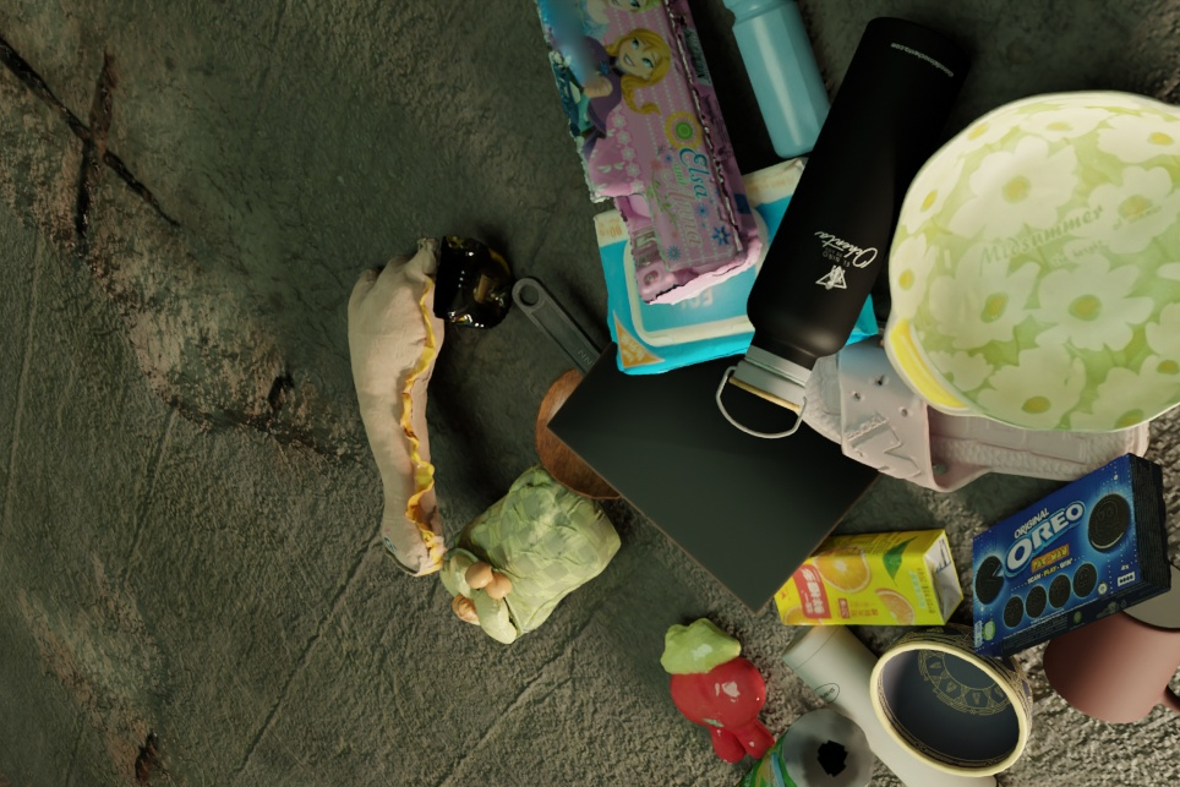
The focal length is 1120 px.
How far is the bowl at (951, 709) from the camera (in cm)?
79.5
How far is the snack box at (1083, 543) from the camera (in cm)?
67.9
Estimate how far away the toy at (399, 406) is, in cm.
91.6
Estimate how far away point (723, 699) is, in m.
0.922
